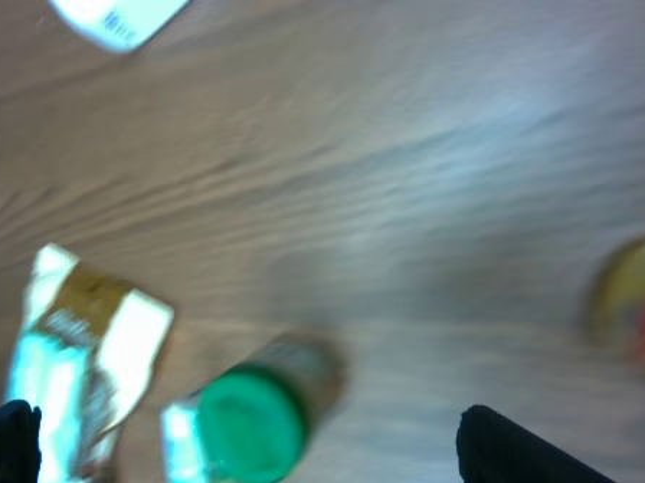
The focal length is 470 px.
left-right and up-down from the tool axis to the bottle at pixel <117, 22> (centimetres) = left 10 and up 9
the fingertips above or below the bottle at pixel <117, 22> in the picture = below
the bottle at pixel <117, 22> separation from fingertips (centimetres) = 32
